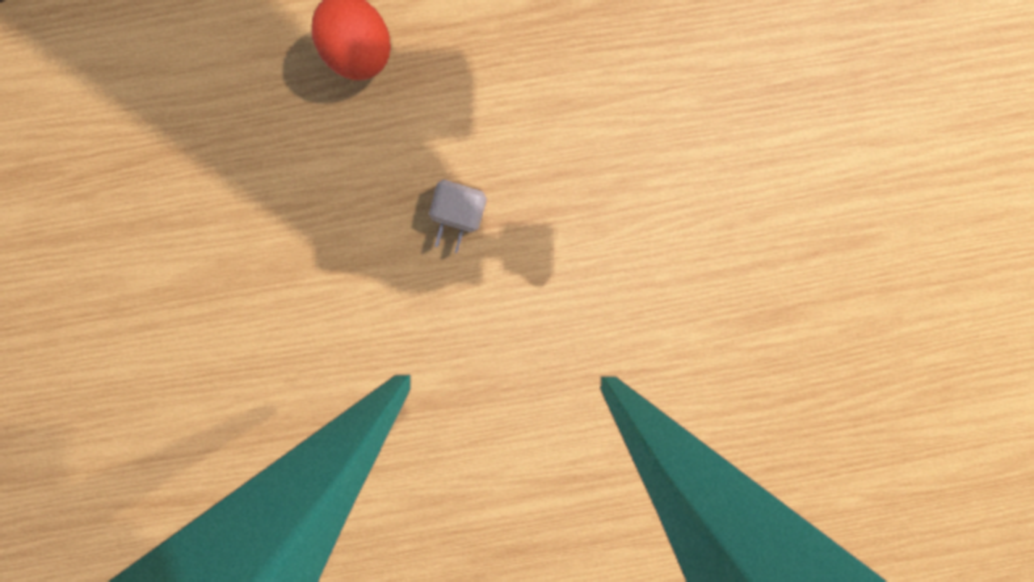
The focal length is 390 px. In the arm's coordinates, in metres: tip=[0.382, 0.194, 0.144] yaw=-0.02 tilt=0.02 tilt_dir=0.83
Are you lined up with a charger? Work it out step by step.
Charger: pixel (458, 207)
Spot straight below the gripper: (504, 310)
Gap right in the picture ≈ -0.028 m
Gap up in the picture ≈ 0.067 m
Picture right, in the arm's axes = (cos(yaw), sin(yaw)) = (cos(-0.02), sin(-0.02)) = (1.000, -0.020)
Picture up, in the arm's axes = (-sin(yaw), cos(yaw)) = (0.020, 1.000)
Move = gap right × picture right + gap up × picture up = -0.028 × (1.000, -0.020) + 0.067 × (0.020, 1.000) = (-0.027, 0.068) m
Target = tip + move = (0.382, 0.194) + (-0.027, 0.068) = (0.355, 0.262) m
Distance to move = √((-0.027)² + 0.068²) = 0.073 m
Lined up (within 0.02 m)? 0.073 ≥ 0.02, so no
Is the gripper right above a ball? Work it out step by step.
Ball: pixel (351, 37)
Spot straight below the gripper: (504, 310)
Gap right in the picture ≈ -0.078 m
Gap up in the picture ≈ 0.149 m
Picture right, in the arm's axes = (cos(yaw), sin(yaw)) = (cos(-0.02), sin(-0.02)) = (1.000, -0.020)
Picture up, in the arm's axes = (-sin(yaw), cos(yaw)) = (0.020, 1.000)
Move = gap right × picture right + gap up × picture up = -0.078 × (1.000, -0.020) + 0.149 × (0.020, 1.000) = (-0.075, 0.151) m
Target = tip + move = (0.382, 0.194) + (-0.075, 0.151) = (0.307, 0.345) m
Distance to move = √((-0.075)² + 0.151²) = 0.169 m
Lined up (within 0.02 m)? 0.169 ≥ 0.02, so no
